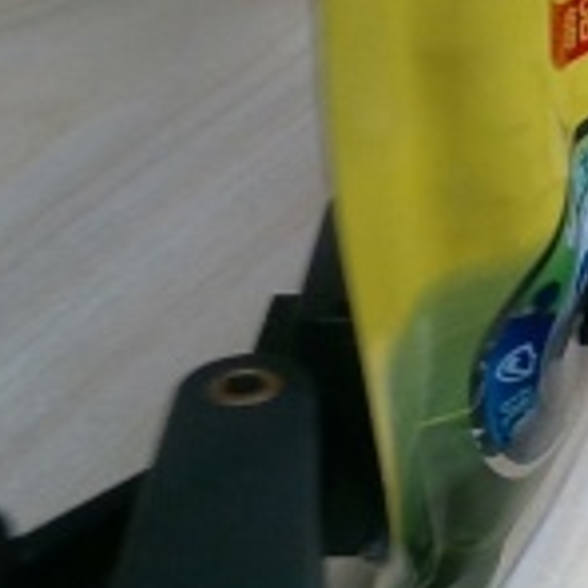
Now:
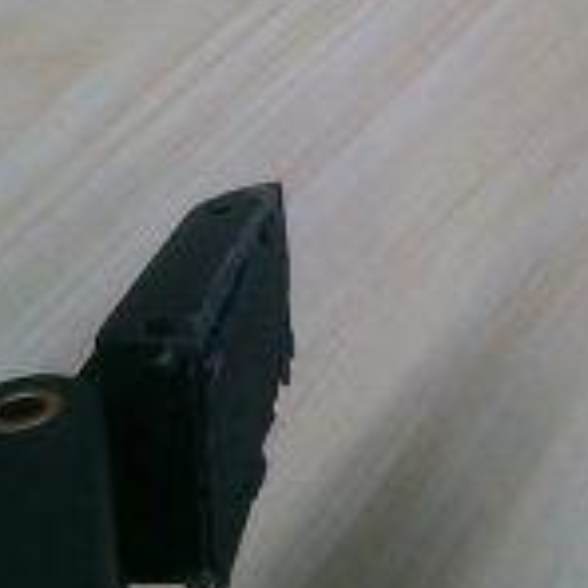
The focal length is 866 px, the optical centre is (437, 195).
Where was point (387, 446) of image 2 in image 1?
hidden
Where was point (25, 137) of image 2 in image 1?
[10, 182]
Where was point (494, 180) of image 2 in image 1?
hidden
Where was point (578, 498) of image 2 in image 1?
[504, 559]
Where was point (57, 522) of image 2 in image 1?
on the gripper
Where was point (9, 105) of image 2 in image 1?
out of view
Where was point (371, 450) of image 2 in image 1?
hidden
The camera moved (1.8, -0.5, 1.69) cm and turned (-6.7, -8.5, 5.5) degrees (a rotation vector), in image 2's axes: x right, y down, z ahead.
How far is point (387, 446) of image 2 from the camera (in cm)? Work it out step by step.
Same point in image 1: hidden, so can't triangulate
Depth ≈ 14.1 cm
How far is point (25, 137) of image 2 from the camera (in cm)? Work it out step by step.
Same point in image 1: (10, 182)
Lens distortion: small
Corrected for the turn = (10, 182) rotated by (6.7, 8.5, -5.5) degrees = (154, 117)
Disparity in x = 154 − 25 = 129 px
Pixels from centre = 154 − 437 = -283 px
Depth = (focal length × move right − pixels from centre × move ahead) / disparity = (866 × 1.8 − (-283) × 1.69) / 129 = (1558.8 − (-478.27)) / 129 = 2037.07 / 129 = 15.8 cm
